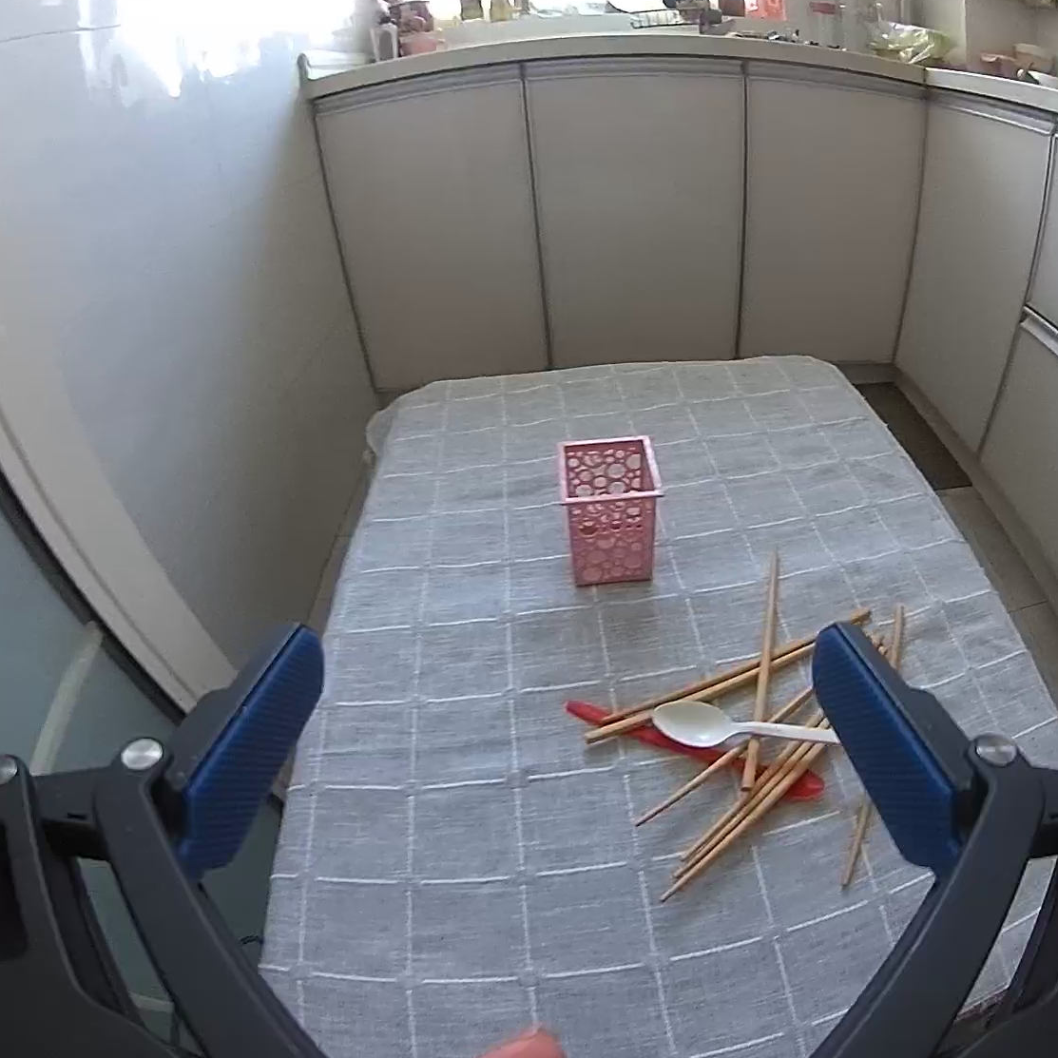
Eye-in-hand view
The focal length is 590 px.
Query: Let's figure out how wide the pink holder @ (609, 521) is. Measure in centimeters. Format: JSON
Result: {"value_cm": 6.7}
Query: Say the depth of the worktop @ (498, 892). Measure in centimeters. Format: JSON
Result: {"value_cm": 27.6}
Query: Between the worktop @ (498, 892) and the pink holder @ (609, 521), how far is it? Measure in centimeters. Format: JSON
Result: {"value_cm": 27.0}
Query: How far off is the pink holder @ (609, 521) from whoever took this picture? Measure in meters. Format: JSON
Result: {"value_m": 0.431}
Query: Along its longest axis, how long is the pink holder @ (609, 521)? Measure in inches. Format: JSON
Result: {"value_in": 4.6}
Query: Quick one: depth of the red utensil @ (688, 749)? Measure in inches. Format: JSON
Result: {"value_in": 13.6}
